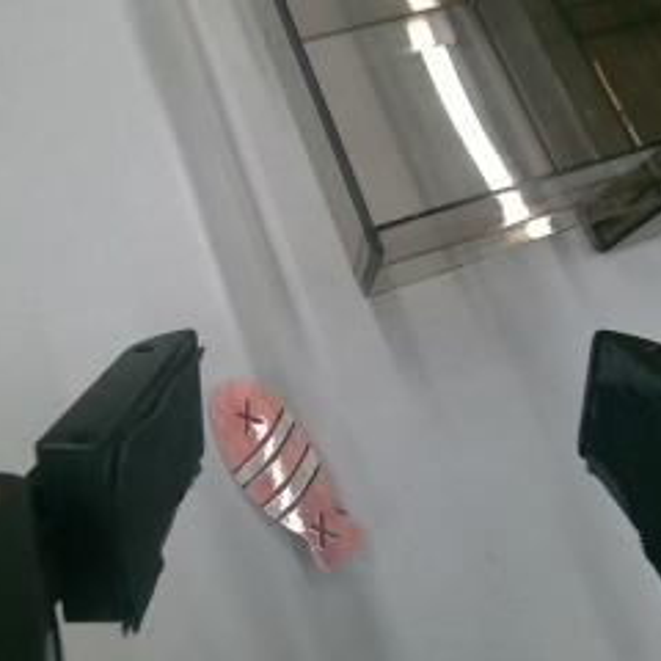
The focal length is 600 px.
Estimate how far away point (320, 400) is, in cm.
17.4
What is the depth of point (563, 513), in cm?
17.7
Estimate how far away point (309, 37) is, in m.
0.211
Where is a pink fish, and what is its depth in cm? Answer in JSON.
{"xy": [263, 439], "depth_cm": 16.1}
